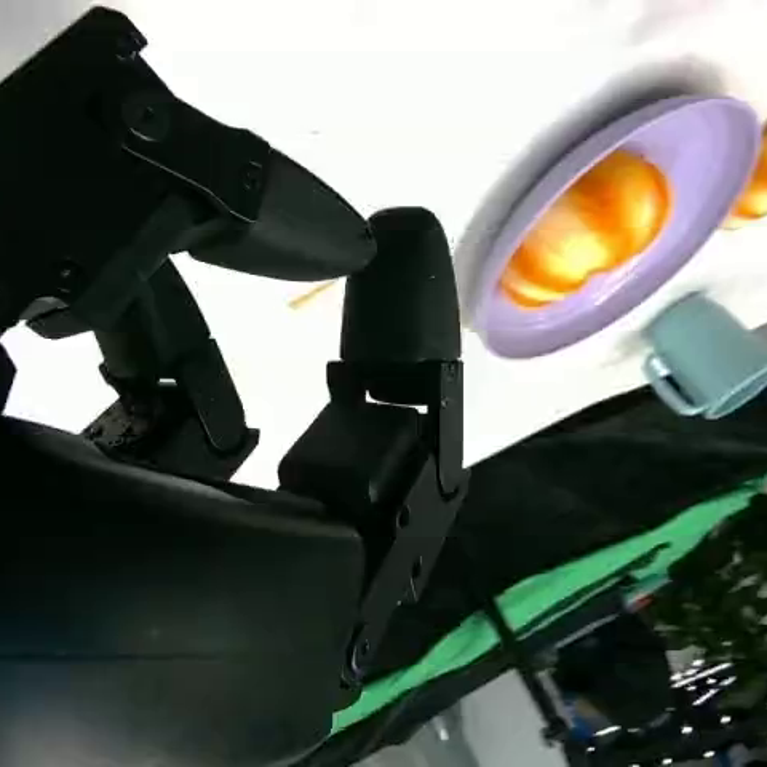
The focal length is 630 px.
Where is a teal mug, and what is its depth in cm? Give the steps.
Location: (708, 366)
Edge pixels: (658, 316), (745, 403)
Size in pixels = sqrt((745 - 658)^2 + (403 - 316)^2) = 123 px
Actual size ≈ 11.4 cm
Depth = focal length * actual size / size in pixels = 630 * 11.4 / 123 = 58.4 cm
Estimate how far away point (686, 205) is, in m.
0.408
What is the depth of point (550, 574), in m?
0.937
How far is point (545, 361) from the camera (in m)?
0.521
